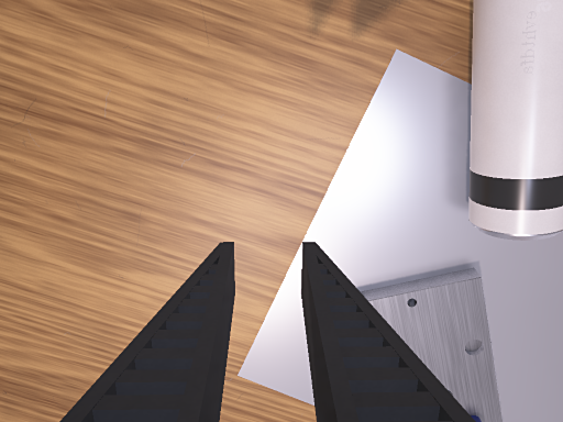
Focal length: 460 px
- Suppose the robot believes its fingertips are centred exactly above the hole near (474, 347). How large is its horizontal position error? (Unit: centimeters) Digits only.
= 18.4
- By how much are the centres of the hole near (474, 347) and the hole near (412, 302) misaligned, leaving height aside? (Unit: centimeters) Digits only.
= 5.6
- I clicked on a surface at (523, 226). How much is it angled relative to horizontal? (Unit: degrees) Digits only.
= 16
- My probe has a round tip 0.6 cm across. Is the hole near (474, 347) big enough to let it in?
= yes
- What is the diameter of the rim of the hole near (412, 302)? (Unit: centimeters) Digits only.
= 0.6
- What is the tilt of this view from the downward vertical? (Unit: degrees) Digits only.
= 18
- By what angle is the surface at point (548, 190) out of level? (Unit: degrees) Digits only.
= 8
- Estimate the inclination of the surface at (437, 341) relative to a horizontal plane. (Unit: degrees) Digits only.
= 0
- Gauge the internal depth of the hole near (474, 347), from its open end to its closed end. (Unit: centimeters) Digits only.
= 0.4
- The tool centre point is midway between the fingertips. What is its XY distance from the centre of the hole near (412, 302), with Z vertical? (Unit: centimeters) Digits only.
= 12.9
